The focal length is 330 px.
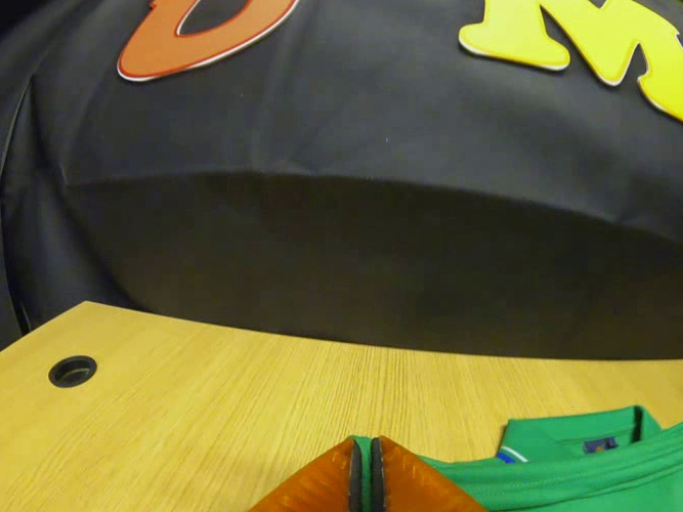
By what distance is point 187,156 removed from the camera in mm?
293

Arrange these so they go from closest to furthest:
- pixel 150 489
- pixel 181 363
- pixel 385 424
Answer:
pixel 150 489 < pixel 385 424 < pixel 181 363

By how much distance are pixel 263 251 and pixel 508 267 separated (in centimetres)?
22.6

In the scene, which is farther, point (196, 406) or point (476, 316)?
point (476, 316)

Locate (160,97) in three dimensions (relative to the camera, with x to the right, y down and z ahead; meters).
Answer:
(-0.203, -0.210, 0.285)

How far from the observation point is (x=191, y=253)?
0.32 m

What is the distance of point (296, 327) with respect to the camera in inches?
12.80

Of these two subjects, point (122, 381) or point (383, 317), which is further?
point (383, 317)

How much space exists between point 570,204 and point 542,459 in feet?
0.77

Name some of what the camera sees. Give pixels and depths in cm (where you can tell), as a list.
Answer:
- green polo shirt (621,509)
- wooden table (201,432): 17.8 cm

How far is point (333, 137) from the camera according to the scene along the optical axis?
0.27 metres

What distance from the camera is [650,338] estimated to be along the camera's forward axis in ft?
0.84

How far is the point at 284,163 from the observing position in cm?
28.0

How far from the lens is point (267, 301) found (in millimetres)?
322

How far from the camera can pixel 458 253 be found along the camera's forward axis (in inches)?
10.70

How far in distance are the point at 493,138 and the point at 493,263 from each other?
125 millimetres

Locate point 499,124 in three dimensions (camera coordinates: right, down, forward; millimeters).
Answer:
(128, -133, 236)

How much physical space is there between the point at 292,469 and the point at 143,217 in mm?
315
